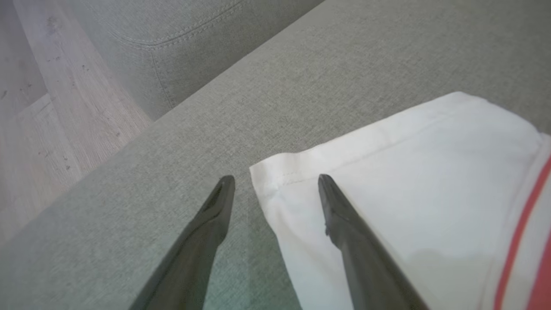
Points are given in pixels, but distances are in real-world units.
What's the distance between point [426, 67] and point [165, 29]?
approximately 0.267 m
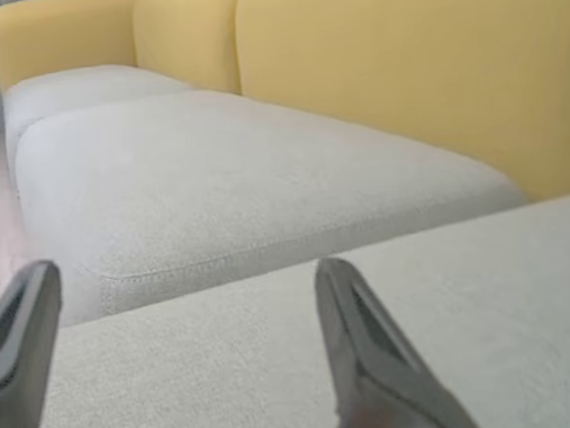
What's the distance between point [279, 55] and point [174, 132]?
approximately 0.496 m
